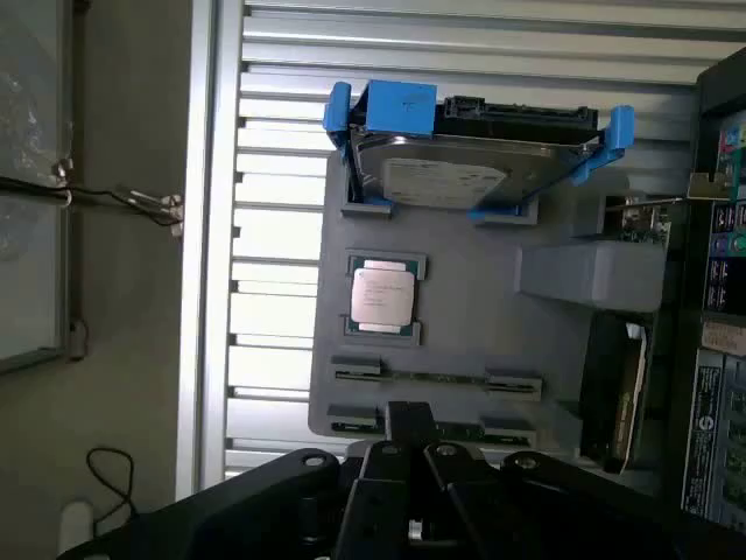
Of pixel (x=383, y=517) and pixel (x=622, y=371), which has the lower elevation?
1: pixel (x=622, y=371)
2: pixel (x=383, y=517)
1
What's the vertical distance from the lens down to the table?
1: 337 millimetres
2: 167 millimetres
1
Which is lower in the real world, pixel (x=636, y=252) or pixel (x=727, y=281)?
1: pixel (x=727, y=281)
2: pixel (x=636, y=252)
1
